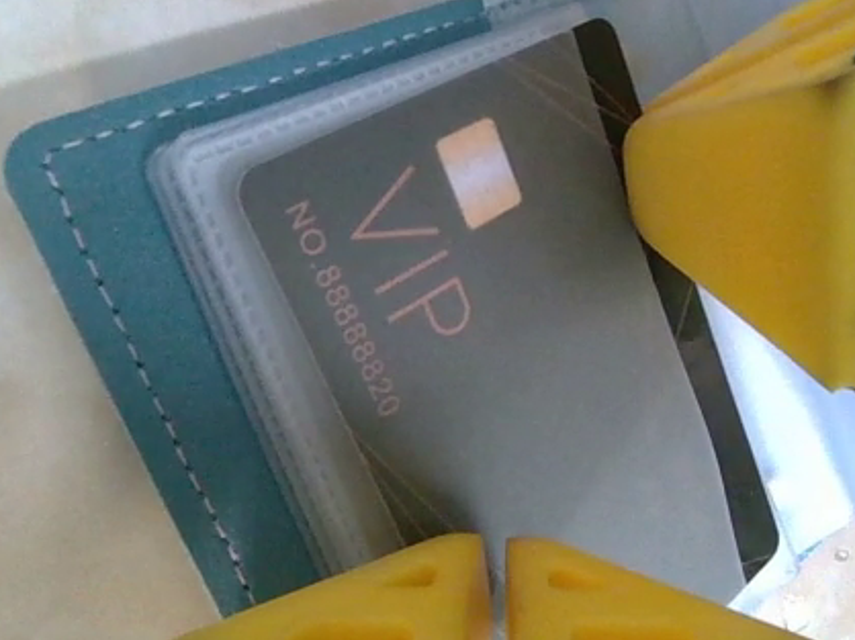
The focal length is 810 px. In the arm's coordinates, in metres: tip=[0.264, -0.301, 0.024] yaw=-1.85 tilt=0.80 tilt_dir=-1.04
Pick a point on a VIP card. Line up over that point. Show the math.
VIP card: at (518, 379)
Spot straight below the gripper: (438, 556)
Gap right in the image ≈ 0.003 m
Gap up in the image ≈ 0.023 m
Image right, in the arm's axes = (cos(yaw), sin(yaw)) = (cos(-1.85), sin(-1.85)) = (-0.276, -0.961)
Image up, in the arm's axes = (-sin(yaw), cos(yaw)) = (0.961, -0.276)
Move = gap right × image right + gap up × image up = 0.003 × (-0.276, -0.961) + 0.023 × (0.961, -0.276) = (0.021, -0.009) m
Goal = tip + move = (0.264, -0.301) + (0.021, -0.009) = (0.285, -0.310) m
Distance to move = √(0.021² + (-0.009)²) = 0.023 m
Lined up already (within 0.02 m)? 0.023 ≥ 0.02, so no
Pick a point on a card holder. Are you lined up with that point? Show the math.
Card holder: at (109, 322)
Spot straight below the gripper: (438, 556)
Gap right in the image ≈ -0.041 m
Gap up in the image ≈ 0.029 m
Image right, in the arm's axes = (cos(yaw), sin(yaw)) = (cos(-1.85), sin(-1.85)) = (-0.276, -0.961)
Image up, in the arm's axes = (-sin(yaw), cos(yaw)) = (0.961, -0.276)
Move = gap right × image right + gap up × image up = -0.041 × (-0.276, -0.961) + 0.029 × (0.961, -0.276) = (0.039, 0.031) m
Goal = tip + move = (0.264, -0.301) + (0.039, 0.031) = (0.303, -0.270) m
Distance to move = √(0.039² + 0.031²) = 0.050 m
Lined up (within 0.02 m)? 0.050 ≥ 0.02, so no
